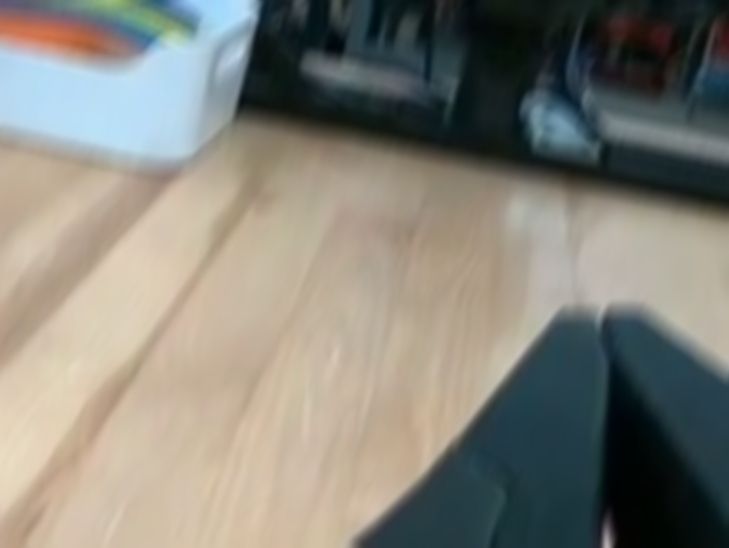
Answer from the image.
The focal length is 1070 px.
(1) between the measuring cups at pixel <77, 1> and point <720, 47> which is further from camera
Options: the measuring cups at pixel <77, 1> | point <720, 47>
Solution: point <720, 47>
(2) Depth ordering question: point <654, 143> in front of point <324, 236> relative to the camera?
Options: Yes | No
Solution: No
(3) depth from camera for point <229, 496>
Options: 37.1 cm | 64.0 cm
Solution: 37.1 cm
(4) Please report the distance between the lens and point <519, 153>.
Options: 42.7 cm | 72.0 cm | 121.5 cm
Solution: 72.0 cm
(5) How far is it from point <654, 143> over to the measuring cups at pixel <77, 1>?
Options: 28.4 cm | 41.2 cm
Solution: 41.2 cm
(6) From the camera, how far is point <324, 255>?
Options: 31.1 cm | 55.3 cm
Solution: 55.3 cm
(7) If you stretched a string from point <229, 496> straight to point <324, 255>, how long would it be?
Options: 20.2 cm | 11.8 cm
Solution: 20.2 cm
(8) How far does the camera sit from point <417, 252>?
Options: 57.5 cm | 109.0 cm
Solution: 57.5 cm
